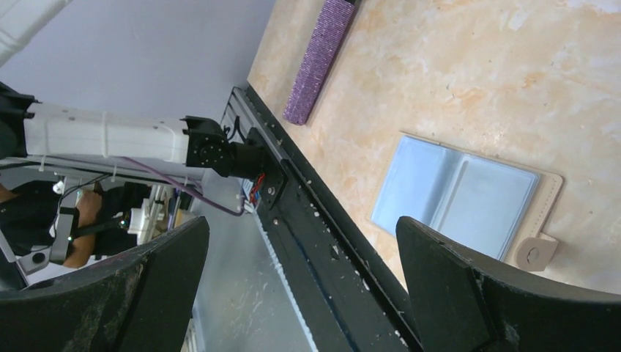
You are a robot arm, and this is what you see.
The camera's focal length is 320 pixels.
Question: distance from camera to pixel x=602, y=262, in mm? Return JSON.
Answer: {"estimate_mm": 192}

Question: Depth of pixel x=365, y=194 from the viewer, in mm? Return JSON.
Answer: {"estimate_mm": 368}

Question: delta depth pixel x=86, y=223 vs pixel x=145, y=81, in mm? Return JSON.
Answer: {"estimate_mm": 666}

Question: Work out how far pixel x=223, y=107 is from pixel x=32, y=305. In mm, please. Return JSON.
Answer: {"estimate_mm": 817}

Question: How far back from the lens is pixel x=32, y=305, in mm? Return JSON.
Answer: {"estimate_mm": 53}

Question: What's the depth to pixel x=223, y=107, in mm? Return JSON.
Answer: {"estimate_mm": 823}

